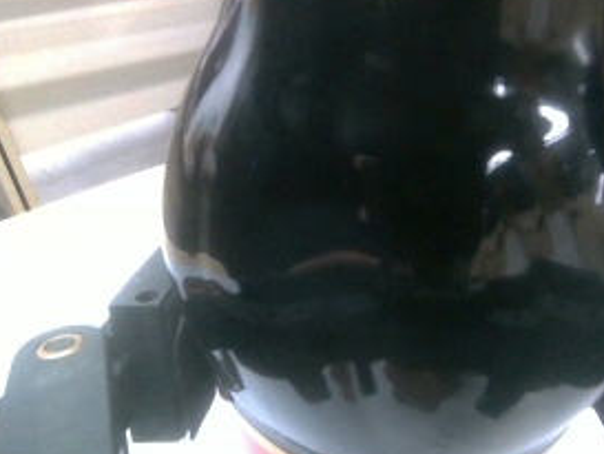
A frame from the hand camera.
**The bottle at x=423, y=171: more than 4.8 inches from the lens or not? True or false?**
false

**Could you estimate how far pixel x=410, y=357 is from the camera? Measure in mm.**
around 61 millimetres

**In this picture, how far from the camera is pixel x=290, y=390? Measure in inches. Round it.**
around 3 inches

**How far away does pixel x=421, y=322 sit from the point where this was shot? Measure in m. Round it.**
around 0.06 metres

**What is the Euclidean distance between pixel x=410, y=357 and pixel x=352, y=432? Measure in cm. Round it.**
around 2 centimetres

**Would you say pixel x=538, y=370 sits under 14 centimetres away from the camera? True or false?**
true

